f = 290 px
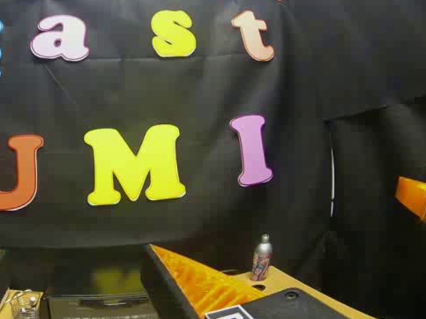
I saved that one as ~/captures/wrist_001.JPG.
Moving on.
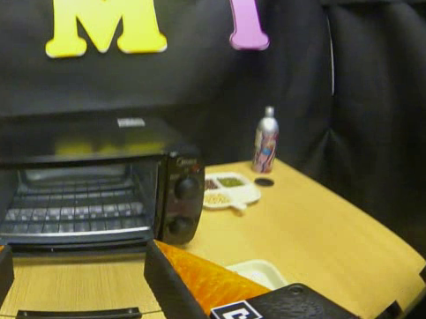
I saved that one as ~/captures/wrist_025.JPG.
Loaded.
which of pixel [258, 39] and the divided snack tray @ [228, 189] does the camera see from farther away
pixel [258, 39]
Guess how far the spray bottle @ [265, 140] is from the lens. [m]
around 0.693 meters
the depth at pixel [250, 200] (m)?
around 0.573 meters
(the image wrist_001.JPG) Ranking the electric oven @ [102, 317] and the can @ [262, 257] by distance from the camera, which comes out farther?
the can
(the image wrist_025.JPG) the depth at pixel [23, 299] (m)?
around 0.257 meters
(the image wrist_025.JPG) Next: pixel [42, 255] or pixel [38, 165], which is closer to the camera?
pixel [38, 165]
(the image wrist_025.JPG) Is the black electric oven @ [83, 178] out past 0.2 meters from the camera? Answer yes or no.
yes
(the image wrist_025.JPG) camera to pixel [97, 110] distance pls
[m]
around 0.668 meters
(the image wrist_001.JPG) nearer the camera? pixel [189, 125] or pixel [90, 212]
pixel [90, 212]
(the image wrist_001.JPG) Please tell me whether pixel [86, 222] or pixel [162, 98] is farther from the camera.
pixel [162, 98]
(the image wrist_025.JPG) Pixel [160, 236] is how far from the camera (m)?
around 0.385 meters
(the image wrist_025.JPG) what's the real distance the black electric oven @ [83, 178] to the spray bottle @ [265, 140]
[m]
around 0.436 meters
